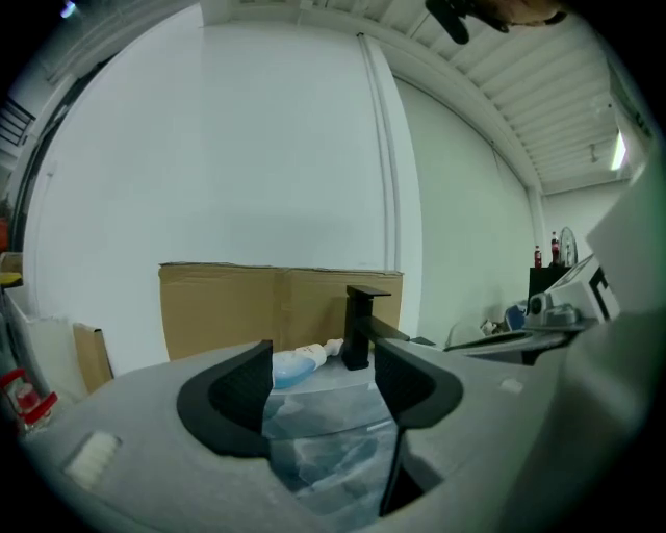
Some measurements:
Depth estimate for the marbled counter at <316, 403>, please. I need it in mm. Around 217 millimeters
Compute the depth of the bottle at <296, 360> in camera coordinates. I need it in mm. Around 242 millimeters
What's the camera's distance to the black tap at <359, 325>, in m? Around 0.209 meters
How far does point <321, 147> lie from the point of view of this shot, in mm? Around 392 millimeters
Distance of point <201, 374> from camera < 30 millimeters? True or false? False
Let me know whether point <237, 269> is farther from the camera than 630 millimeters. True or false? False
